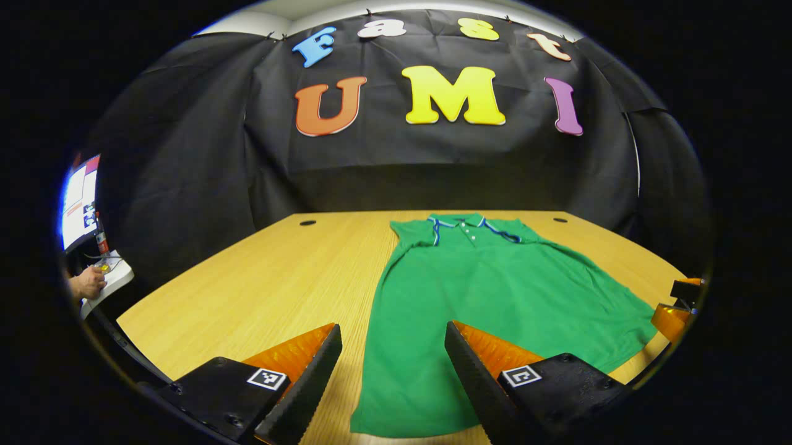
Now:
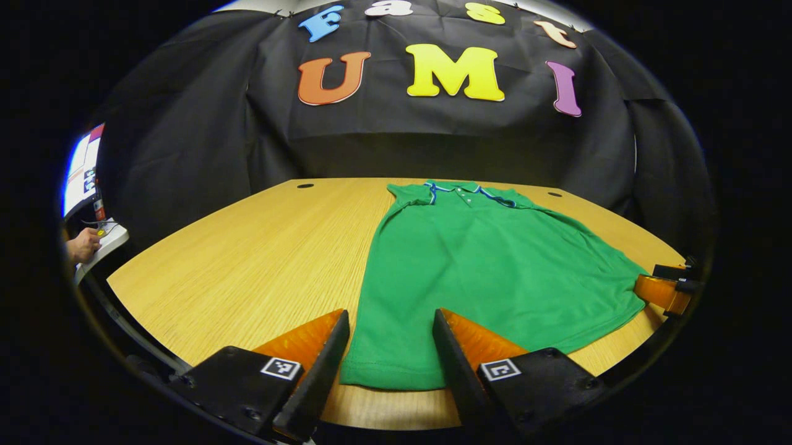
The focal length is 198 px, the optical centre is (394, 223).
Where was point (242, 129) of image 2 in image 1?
[242, 159]
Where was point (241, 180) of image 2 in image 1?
[244, 215]
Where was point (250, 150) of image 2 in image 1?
[251, 181]
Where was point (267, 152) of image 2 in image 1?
[269, 184]
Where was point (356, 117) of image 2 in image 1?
[355, 148]
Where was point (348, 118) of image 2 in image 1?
[347, 150]
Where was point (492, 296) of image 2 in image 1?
hidden
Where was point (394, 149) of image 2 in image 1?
[396, 182]
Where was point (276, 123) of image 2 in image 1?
[276, 154]
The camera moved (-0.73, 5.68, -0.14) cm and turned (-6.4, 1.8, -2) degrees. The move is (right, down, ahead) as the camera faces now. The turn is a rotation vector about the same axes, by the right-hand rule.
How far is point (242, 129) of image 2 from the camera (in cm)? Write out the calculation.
Match in image 1: (242, 159)
Lens distortion: too large to triangulate
Depth by eye ≈ 55.3 cm
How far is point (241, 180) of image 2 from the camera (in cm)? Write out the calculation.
Match in image 1: (244, 215)
Lens distortion: too large to triangulate
Depth by eye ≈ 63.9 cm
